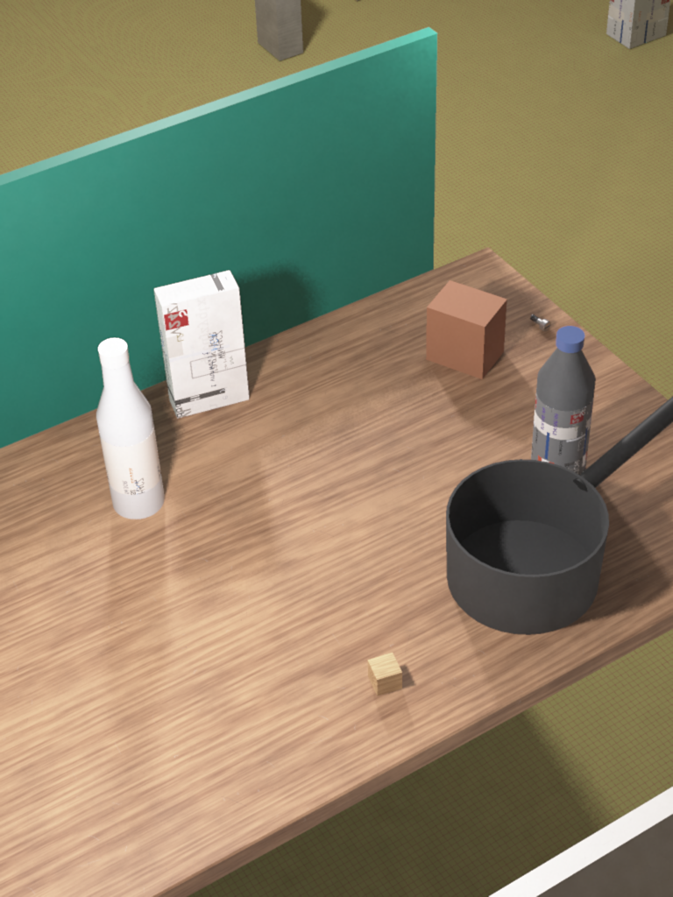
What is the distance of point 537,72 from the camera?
3.989 metres

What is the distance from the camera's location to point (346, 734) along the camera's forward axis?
5.109ft

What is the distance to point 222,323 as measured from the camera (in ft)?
5.987

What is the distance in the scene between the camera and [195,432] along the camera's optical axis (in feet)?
6.170

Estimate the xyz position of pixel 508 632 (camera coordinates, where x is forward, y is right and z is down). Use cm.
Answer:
(164.4, 18.1, 19.4)

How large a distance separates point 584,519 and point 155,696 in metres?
0.499

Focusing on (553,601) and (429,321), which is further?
(429,321)

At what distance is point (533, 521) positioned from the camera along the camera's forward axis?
1753 mm

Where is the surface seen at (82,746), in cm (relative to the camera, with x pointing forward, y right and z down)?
(155.6, -25.3, 29.8)

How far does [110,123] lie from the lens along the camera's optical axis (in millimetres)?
3877

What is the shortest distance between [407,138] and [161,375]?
46.7cm

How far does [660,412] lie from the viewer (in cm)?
171.0

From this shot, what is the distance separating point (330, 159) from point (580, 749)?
3.419ft

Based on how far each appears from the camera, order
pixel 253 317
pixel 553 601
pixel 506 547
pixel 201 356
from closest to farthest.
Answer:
pixel 553 601 < pixel 506 547 < pixel 201 356 < pixel 253 317

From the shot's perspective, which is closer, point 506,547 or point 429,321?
point 506,547

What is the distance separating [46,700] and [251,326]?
748 mm

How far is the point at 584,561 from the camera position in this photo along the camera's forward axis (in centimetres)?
158.6
